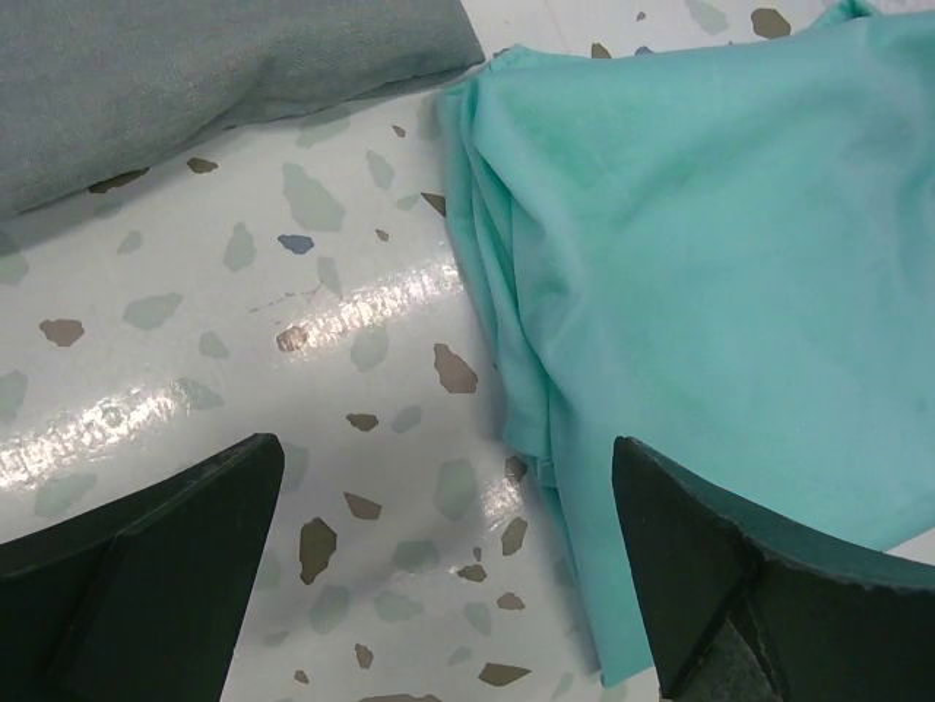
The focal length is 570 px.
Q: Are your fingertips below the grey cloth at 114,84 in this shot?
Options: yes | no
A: yes
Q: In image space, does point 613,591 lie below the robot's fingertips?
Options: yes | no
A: yes
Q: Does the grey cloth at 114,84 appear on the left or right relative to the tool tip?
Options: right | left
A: left
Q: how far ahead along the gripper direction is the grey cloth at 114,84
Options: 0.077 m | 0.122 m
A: 0.077 m
